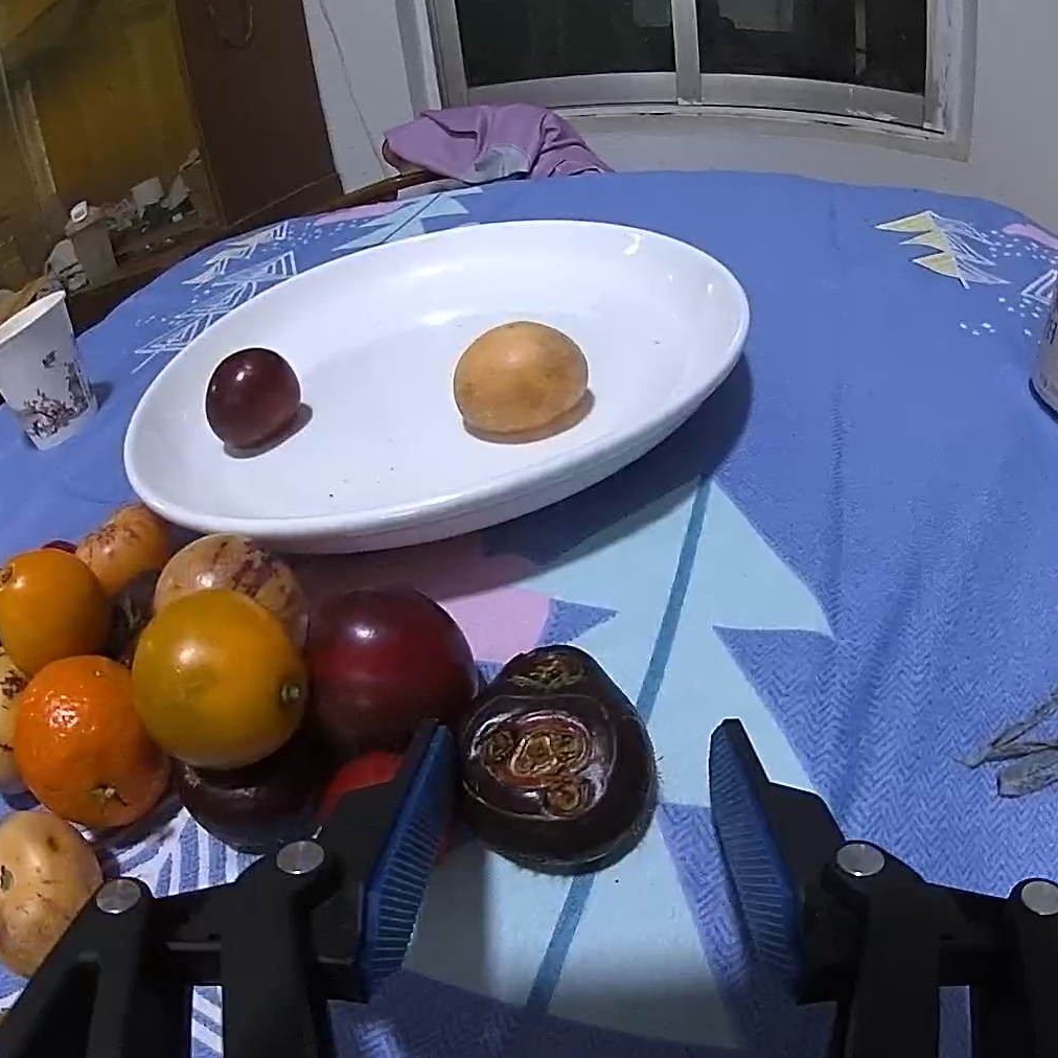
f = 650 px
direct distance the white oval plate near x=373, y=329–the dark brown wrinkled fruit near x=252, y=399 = 11 centimetres
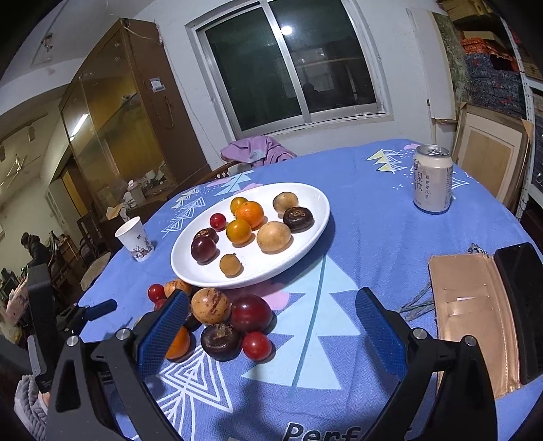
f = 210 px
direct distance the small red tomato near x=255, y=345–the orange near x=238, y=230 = 18 centimetres
